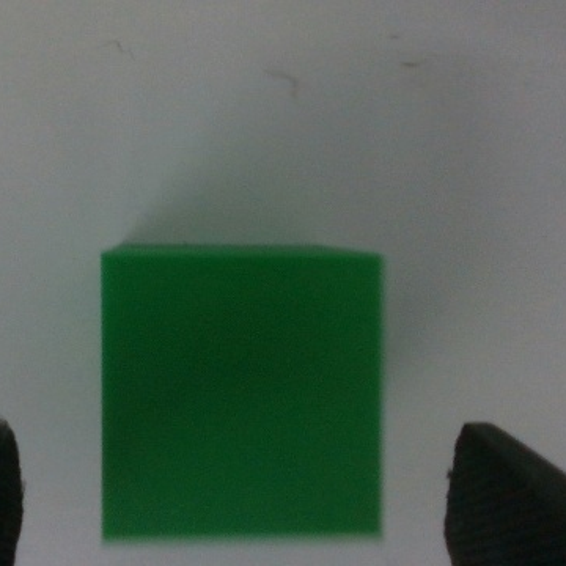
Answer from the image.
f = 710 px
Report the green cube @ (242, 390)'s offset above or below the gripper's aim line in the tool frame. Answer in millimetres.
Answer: 4 mm up in the wrist view.
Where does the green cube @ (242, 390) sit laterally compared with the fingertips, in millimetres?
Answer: I'd say 2 mm to the right.
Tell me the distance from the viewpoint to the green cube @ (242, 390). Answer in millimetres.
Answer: About 136 mm from the camera.
